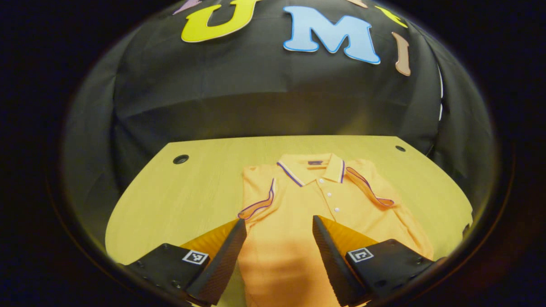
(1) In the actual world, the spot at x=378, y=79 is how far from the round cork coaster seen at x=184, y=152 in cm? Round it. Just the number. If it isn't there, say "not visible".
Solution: not visible
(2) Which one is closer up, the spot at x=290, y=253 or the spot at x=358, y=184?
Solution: spot at x=290, y=253
